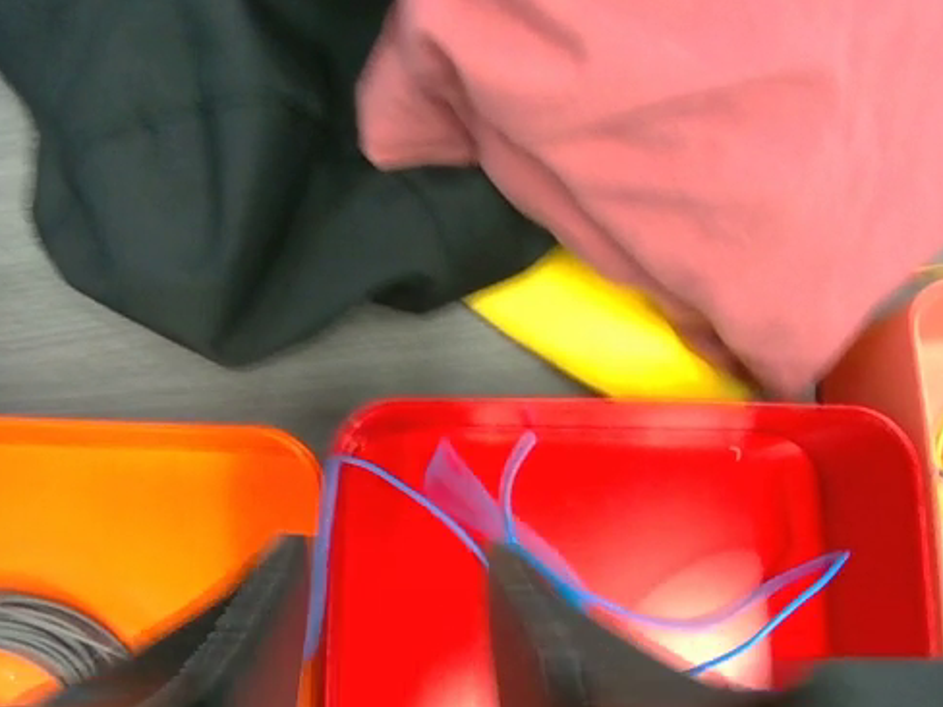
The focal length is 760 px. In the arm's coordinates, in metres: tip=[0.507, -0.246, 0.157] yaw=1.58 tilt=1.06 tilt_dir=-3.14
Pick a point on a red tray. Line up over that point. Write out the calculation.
Red tray: pixel (675, 507)
Going straight down, the gripper lands at: (394, 579)
Gap right in the image ~ 0.105 m
Gap up in the image ~ 0.027 m
Image right, in the arm's axes = (cos(yaw), sin(yaw)) = (cos(1.58), sin(1.58)) = (-0.009, 1.000)
Image up, in the arm's axes = (-sin(yaw), cos(yaw)) = (-1.000, -0.009)
Move = gap right * image right + gap up * image up = 0.105 * (-0.009, 1.000) + 0.027 * (-1.000, -0.009) = (-0.028, 0.105) m
New position = tip + move = (0.507, -0.246) + (-0.028, 0.105) = (0.479, -0.141) m
Length of the move = sqrt((-0.028)**2 + 0.105**2) = 0.109 m
Lined up already (within 0.02 m)? 0.109 >= 0.02, so no
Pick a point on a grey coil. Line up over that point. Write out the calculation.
Grey coil: pixel (45, 632)
Going straight down, the gripper lands at: (394, 579)
Gap right in the image ~ -0.126 m
Gap up in the image ~ -0.020 m
Image right, in the arm's axes = (cos(yaw), sin(yaw)) = (cos(1.58), sin(1.58)) = (-0.009, 1.000)
Image up, in the arm's axes = (-sin(yaw), cos(yaw)) = (-1.000, -0.009)
Move = gap right * image right + gap up * image up = -0.126 * (-0.009, 1.000) + (-0.020) * (-1.000, -0.009) = (0.021, -0.126) m
New position = tip + move = (0.507, -0.246) + (0.021, -0.126) = (0.528, -0.372) m
Length of the move = sqrt(0.021**2 + (-0.126)**2) = 0.128 m
Lined up already (within 0.02 m)? 0.128 >= 0.02, so no
